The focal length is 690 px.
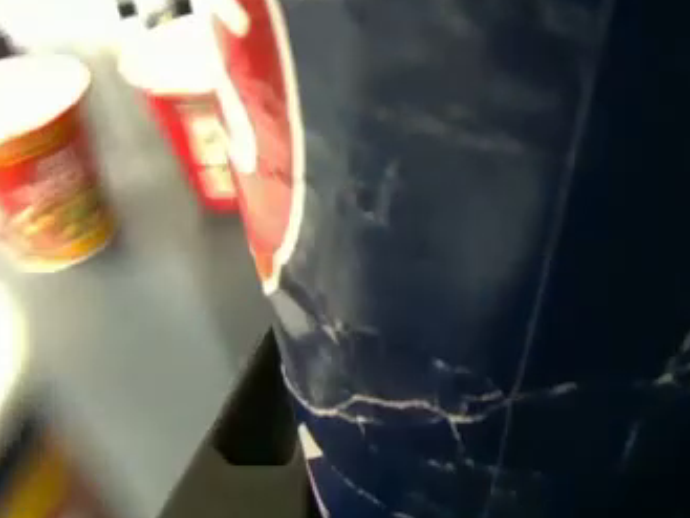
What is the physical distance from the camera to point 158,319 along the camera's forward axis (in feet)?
1.521

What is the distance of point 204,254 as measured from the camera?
510mm

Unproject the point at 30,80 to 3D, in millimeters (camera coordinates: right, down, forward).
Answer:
(-188, -108, 445)

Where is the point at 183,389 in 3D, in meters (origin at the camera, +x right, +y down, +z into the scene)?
(-0.094, 0.077, 0.417)

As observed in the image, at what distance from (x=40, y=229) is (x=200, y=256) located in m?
0.101

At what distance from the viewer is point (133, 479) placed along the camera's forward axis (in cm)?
37.4

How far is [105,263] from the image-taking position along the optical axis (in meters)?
0.512

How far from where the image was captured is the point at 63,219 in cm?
46.5

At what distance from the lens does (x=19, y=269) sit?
0.516 meters

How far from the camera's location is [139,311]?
0.472 m

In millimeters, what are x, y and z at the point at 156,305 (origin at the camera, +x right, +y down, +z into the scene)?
(-123, 31, 474)

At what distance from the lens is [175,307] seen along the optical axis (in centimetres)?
47.1

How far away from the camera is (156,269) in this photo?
1.646 feet
